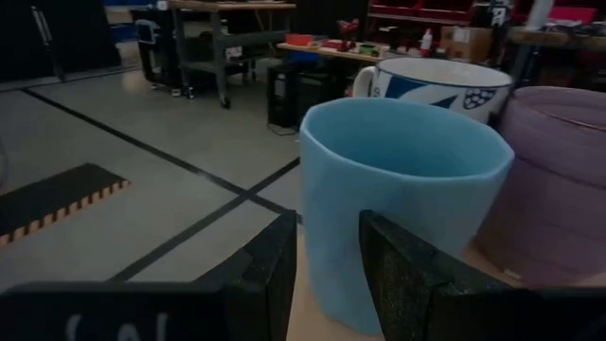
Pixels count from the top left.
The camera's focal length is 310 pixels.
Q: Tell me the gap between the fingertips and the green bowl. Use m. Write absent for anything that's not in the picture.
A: absent
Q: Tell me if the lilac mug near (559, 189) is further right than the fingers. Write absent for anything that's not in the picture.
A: yes
